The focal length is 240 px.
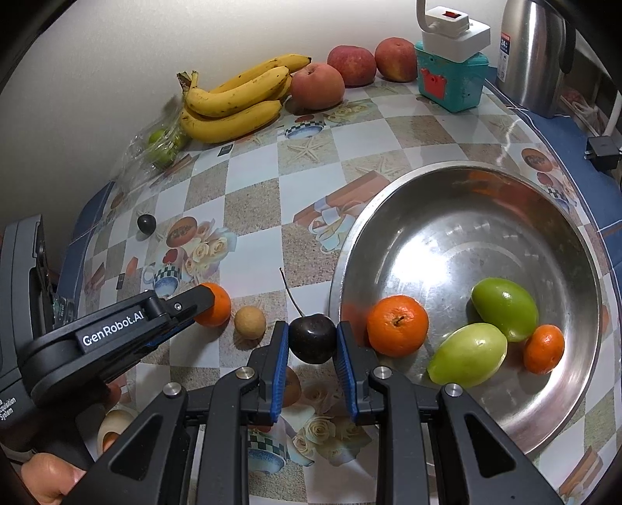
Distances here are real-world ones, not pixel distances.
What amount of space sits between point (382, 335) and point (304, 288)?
7.8 cm

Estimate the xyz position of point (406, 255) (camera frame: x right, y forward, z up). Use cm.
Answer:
(7.5, 17.3, 0.9)

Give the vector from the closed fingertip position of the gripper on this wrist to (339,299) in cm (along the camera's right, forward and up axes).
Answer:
(1.7, 1.5, 1.7)

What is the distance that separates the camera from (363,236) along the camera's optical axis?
158mm

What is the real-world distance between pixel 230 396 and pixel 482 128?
0.342m

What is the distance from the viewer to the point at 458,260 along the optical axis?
0.529 ft

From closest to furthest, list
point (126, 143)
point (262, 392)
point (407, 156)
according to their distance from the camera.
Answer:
point (262, 392) < point (407, 156) < point (126, 143)

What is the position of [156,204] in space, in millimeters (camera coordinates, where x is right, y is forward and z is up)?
(-232, 297, 94)

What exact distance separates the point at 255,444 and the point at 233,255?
17.0cm

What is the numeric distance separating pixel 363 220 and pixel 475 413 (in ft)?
0.441

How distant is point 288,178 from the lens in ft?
0.772

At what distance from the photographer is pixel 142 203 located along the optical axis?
1.030 feet

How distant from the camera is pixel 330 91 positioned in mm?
240

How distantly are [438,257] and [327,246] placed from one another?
0.091m

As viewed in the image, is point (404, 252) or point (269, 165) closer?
point (404, 252)

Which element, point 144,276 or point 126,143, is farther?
point 126,143

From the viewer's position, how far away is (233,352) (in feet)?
0.605

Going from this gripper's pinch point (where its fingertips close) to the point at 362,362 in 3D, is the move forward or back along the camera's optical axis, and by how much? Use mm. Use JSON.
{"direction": "back", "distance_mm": 45}

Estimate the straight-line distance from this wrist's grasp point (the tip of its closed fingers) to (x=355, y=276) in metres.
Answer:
0.049

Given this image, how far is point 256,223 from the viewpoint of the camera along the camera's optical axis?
22.7 centimetres

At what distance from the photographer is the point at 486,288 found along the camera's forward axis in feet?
0.411

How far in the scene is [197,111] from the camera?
26.8cm

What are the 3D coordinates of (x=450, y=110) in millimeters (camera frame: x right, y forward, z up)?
(179, 214, 200)

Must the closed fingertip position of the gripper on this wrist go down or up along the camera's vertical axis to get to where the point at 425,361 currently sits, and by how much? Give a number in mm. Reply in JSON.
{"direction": "down", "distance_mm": 29}

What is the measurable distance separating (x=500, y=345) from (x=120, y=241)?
476 mm

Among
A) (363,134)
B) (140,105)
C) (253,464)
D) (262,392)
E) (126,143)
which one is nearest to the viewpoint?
(262,392)

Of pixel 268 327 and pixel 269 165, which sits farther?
pixel 269 165
